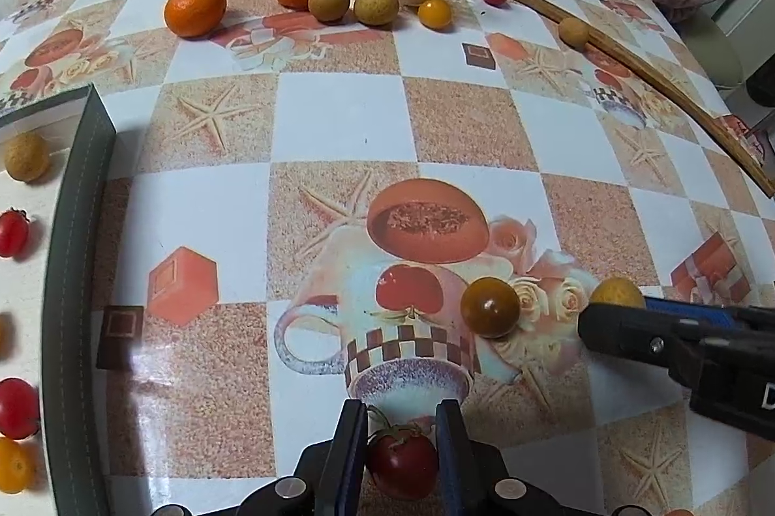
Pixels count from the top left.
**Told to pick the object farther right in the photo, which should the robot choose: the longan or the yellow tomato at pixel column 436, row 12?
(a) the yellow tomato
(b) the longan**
b

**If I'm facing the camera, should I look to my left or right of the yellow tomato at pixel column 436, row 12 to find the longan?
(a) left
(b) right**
a

